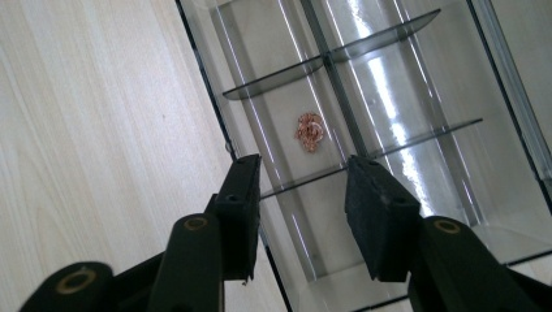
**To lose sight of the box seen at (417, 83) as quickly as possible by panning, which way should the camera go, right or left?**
left

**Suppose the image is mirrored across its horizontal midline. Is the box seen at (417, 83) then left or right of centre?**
right

